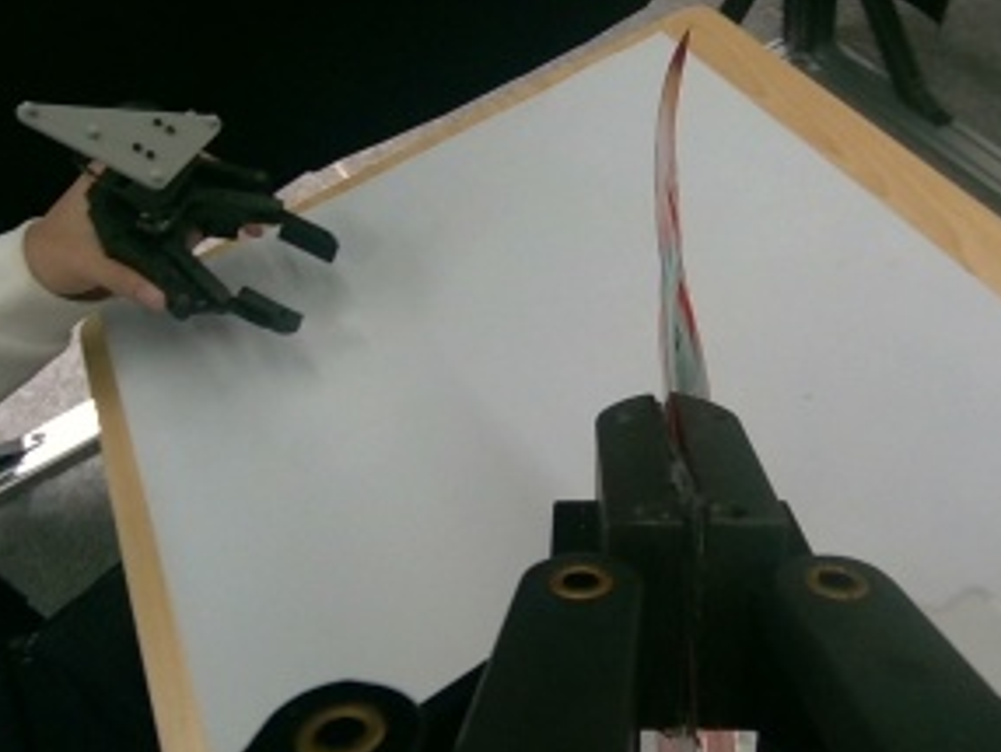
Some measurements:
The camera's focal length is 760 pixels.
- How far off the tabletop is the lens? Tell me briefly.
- The camera is at 38.5 cm.
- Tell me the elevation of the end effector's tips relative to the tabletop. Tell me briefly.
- The tips are 28.4 cm up.
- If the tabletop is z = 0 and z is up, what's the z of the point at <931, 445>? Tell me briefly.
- It's 0.0 cm up.
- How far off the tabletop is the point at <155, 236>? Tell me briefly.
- It's 9.8 cm up.
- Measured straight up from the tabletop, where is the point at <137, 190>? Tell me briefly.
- Its height is 12.0 cm.
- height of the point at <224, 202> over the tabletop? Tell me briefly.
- It's 8.6 cm up.
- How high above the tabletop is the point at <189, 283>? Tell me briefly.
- It's 7.7 cm up.
